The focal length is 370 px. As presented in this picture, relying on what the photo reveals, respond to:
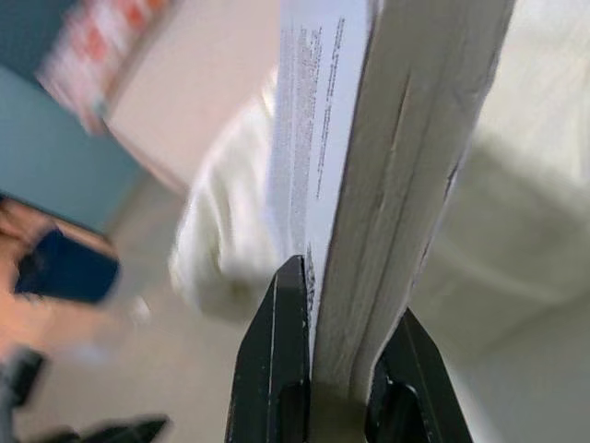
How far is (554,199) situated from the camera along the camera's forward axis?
214 mm

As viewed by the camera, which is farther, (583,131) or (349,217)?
(583,131)

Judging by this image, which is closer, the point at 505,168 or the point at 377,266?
the point at 377,266

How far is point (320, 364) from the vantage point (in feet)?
0.213

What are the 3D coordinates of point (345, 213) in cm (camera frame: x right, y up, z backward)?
(0.8, 0.0, -5.7)

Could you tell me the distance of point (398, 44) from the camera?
0.049 m

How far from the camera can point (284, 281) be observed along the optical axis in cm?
8.3

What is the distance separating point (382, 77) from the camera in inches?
2.02

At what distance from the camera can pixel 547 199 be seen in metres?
0.216

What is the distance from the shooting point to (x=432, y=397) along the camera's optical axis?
0.061 meters

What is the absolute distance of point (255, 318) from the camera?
75 millimetres

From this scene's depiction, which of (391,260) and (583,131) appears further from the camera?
(583,131)

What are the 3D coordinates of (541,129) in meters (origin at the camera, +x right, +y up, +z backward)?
(0.152, 0.053, -0.226)

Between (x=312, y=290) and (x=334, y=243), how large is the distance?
0.017 m

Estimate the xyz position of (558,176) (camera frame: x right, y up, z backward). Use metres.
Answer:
(0.153, 0.023, -0.214)

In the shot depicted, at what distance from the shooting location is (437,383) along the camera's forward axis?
0.063 meters

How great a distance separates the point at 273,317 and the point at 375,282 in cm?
2.4

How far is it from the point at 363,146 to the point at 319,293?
0.025m

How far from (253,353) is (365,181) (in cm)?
3.7
